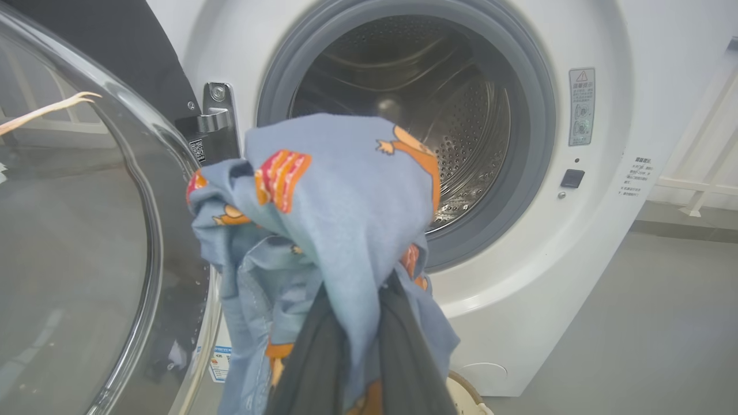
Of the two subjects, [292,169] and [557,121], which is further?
[557,121]

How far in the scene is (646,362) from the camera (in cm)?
61.7

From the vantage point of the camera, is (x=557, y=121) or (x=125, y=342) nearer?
(x=125, y=342)

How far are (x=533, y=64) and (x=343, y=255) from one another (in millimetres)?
301

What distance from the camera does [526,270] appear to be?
0.382 m

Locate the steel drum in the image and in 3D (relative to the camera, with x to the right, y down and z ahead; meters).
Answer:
[438,115], at (0.152, -0.179, 0.612)

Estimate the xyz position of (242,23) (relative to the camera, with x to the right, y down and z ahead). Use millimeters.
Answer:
(-115, -161, 258)

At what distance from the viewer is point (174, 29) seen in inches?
9.60

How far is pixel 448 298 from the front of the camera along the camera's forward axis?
1.359 ft

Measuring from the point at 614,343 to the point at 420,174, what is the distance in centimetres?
89.1

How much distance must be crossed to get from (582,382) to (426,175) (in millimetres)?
758

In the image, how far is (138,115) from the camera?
138 millimetres

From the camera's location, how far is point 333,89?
1.892 feet

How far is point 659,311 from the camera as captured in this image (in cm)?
75.9

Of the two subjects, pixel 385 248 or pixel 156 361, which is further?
pixel 156 361

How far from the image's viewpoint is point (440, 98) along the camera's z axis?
59.0 cm

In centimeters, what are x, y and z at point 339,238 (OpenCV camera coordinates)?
(-0.6, 0.9, 6.6)
